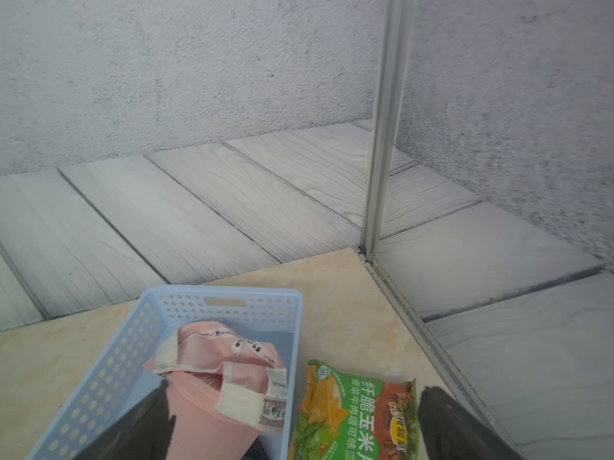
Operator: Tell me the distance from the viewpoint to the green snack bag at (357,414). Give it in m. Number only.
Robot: 0.27
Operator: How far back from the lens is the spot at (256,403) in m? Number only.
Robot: 0.26
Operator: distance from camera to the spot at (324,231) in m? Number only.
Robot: 0.52
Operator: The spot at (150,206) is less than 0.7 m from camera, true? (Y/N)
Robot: Y.
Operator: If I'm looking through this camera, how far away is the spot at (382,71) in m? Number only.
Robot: 0.41
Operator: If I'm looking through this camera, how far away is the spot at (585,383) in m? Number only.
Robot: 0.24
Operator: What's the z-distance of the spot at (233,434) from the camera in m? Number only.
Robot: 0.26
